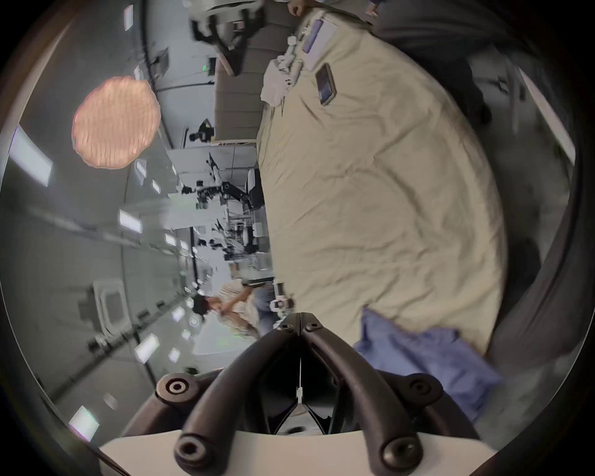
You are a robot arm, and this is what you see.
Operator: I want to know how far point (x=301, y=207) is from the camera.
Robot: It's roughly 0.603 m from the lens.
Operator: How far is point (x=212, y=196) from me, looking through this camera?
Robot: Close to 2.722 m.
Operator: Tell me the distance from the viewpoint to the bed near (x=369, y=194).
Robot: It's roughly 0.322 m from the lens.
